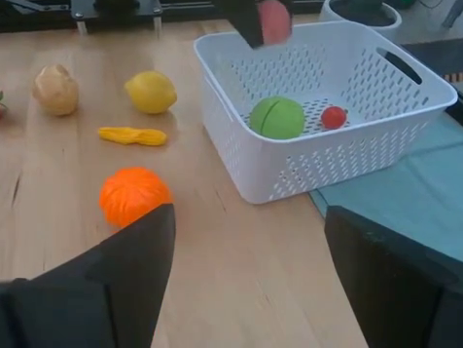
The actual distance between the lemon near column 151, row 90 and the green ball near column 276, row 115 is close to 12.8 centimeters.
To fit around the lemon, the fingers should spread 4.5 centimeters.
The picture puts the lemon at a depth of 32.0 centimeters.
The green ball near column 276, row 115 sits 29.6 centimeters from the camera.
